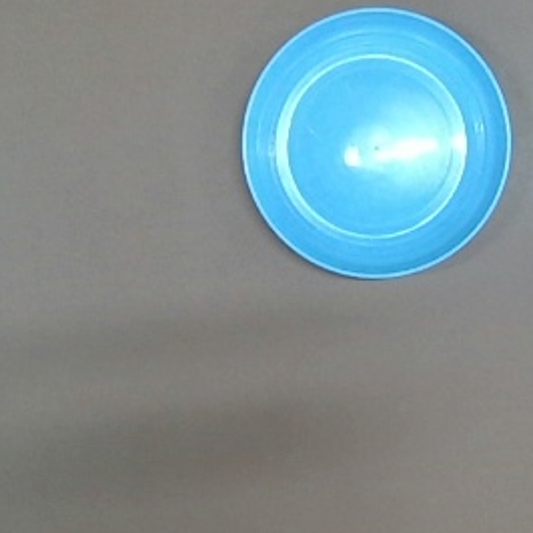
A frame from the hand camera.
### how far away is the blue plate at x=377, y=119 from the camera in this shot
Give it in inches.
23.2

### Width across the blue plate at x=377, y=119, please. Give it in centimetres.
19.7

